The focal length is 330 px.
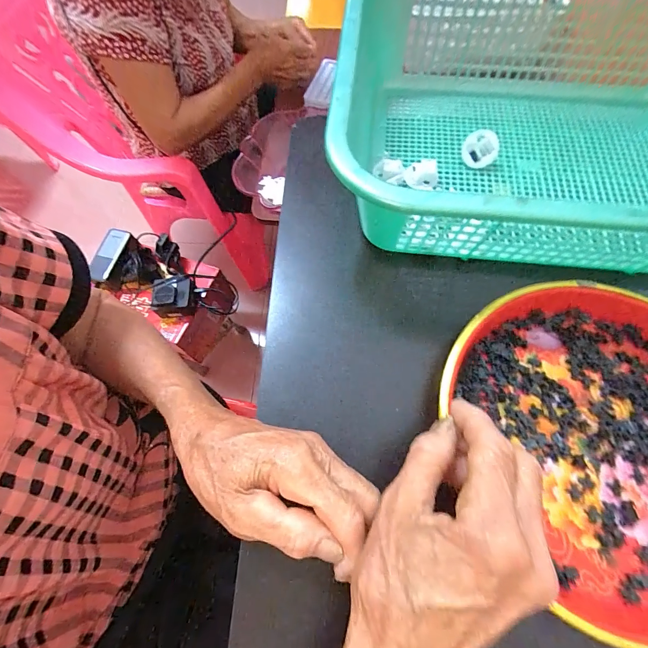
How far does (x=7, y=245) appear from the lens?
0.688 ft

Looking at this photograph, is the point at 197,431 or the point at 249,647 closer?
the point at 197,431

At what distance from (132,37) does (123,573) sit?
0.73 metres

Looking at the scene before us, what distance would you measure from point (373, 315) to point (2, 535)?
719mm

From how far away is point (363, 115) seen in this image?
0.51m

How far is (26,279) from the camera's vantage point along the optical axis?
223 millimetres

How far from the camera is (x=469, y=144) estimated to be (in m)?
0.32

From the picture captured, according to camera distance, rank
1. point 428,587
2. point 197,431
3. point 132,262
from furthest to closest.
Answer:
point 132,262, point 197,431, point 428,587

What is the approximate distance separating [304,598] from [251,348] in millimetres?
792

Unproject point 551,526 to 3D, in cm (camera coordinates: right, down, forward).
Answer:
(14.9, 13.3, 21.6)

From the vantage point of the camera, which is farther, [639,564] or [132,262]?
[132,262]

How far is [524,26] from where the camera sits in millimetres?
323

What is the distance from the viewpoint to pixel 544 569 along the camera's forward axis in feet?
0.45

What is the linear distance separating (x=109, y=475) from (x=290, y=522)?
0.17 m

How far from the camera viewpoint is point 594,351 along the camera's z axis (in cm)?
25.7

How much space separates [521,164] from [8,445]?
1.515ft

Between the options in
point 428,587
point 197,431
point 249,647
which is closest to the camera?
point 428,587

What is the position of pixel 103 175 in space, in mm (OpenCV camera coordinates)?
(-498, -336, 744)

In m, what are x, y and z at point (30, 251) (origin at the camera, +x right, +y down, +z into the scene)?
(-0.198, -0.049, 0.223)

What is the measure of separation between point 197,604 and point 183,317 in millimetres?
502

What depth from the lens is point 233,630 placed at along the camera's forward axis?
364mm

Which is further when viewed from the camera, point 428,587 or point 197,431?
point 197,431

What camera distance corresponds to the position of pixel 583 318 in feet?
0.88
